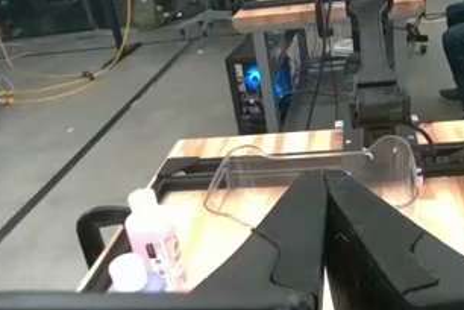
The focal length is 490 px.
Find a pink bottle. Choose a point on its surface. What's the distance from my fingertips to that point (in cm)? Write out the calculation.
Where the fingertips would meet: at (329, 192), depth ≈ 11.0 cm
Pink bottle: at (150, 230), depth ≈ 50.7 cm
Ahead = object depth - fingertip depth = 50.7 - 11.0 = 39.7 cm
Right of the fingertips ≈ -14.8 cm
Down from the fingertips ≈ 10.8 cm
Distance = √(ahead² + right² + down²) = √(39.7² + (-14.8)² + 10.8²) = 43.7 cm
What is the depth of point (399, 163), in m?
0.744
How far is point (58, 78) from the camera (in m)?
4.213
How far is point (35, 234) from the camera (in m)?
2.215
